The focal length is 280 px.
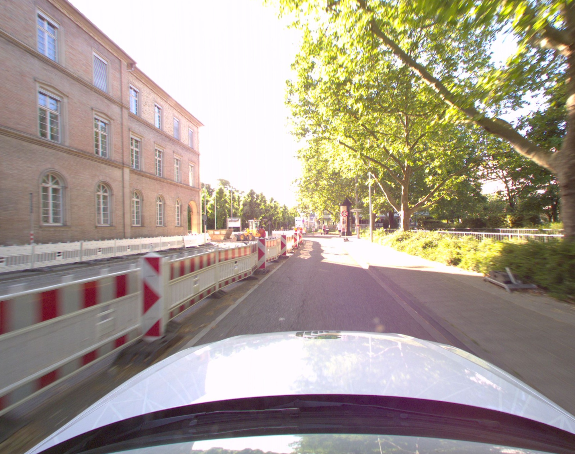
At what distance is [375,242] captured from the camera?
2154 cm

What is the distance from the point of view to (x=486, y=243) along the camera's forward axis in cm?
816

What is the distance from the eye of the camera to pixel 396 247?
48.5ft

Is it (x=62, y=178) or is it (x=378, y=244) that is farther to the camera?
(x=378, y=244)

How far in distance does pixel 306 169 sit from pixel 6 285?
29.5m

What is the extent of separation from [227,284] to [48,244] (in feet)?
33.1

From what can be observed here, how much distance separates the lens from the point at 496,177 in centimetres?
1697

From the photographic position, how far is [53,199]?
1603 centimetres

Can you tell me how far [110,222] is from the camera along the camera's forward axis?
761 inches

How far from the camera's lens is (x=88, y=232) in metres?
17.5

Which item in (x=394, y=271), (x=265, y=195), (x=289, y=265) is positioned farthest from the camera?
(x=265, y=195)

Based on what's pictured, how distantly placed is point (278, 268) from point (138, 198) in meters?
16.9

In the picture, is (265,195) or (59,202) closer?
(59,202)

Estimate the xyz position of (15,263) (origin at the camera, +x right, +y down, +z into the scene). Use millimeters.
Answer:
(-11767, 1591, 13472)

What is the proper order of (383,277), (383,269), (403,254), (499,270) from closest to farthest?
(499,270) < (383,277) < (383,269) < (403,254)

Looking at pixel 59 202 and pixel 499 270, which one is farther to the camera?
pixel 59 202

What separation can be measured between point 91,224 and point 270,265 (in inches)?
487

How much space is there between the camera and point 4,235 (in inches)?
520

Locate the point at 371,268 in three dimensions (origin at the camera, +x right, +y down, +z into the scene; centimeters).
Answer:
(298, 142, 946)

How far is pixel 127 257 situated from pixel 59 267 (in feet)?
11.9

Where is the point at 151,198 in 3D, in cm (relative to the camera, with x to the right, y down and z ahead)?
(-1091, -231, 2396)

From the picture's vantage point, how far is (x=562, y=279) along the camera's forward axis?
4520 mm

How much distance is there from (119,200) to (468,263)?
20.7 metres
